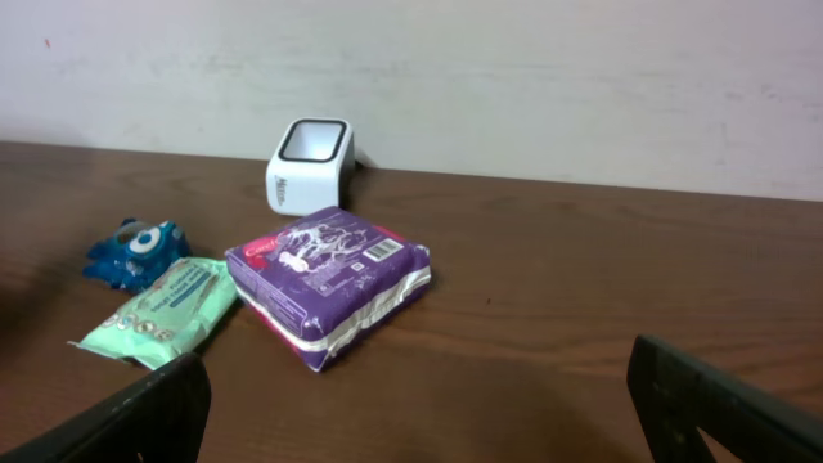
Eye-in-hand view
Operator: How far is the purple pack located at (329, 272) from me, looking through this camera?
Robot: 31.0 cm.
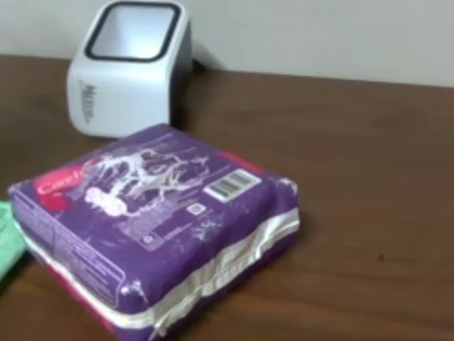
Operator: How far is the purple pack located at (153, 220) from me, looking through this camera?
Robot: 30.8 cm.
